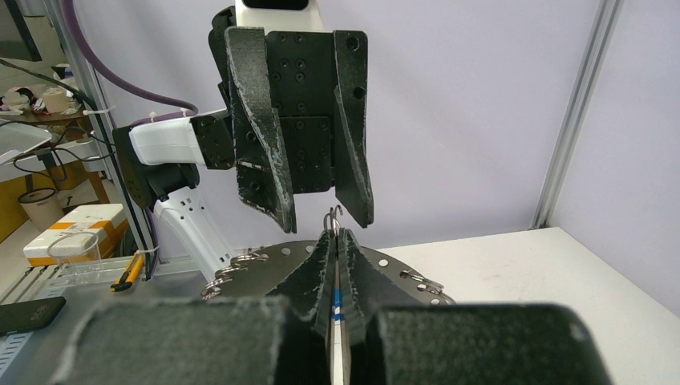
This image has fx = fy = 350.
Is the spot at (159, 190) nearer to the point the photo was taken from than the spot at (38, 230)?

yes

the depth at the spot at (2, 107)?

It's roughly 212 cm from the lens.

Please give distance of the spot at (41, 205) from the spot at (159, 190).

About 255 cm.

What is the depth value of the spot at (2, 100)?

Somewhere near 213 cm.

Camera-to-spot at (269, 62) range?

About 21 cm from the camera.

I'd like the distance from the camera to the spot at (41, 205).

Roughly 233 cm.

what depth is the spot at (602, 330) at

Roughly 63 cm from the viewpoint.

